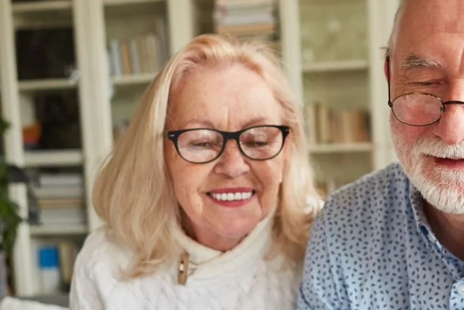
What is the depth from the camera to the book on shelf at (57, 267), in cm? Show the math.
Edge pixels: (55, 243), (55, 293)
Real size across the view ≈ 25.3 cm
Size in pixels = 293 - 243 = 50 px
Focal length ≈ 760 px
Distance from the camera = focal length × real size / size in pixels = 760 × 25.3 / 50 = 384.6 cm
